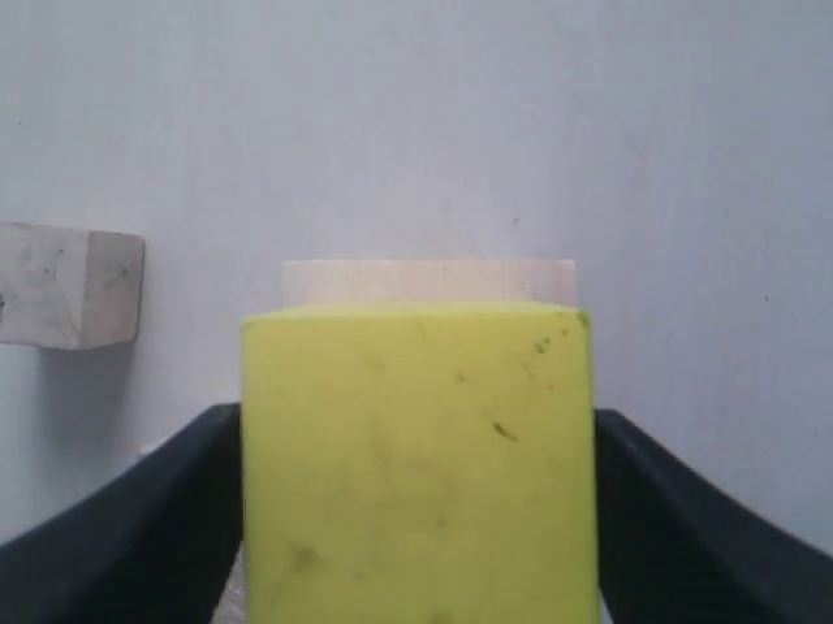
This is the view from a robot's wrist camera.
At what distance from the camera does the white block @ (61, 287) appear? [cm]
21.0 cm
